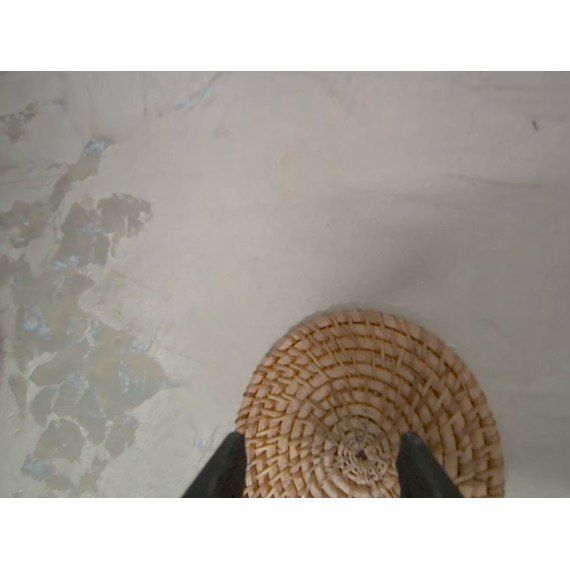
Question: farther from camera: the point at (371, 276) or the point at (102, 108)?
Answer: The point at (102, 108) is further.

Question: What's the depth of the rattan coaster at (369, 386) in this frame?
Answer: Its depth is about 0.128 meters.

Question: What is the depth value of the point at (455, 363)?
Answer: The point at (455, 363) sits about 0.119 meters away.

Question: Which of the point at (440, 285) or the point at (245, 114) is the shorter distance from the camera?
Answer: The point at (440, 285), by the look of it.

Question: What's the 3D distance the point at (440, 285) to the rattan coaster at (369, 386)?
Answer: Close to 0.049 meters.

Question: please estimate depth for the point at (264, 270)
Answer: Approximately 0.158 meters.

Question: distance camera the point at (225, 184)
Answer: Depth: 0.174 meters.

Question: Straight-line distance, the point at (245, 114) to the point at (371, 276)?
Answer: Looks like 0.110 meters.

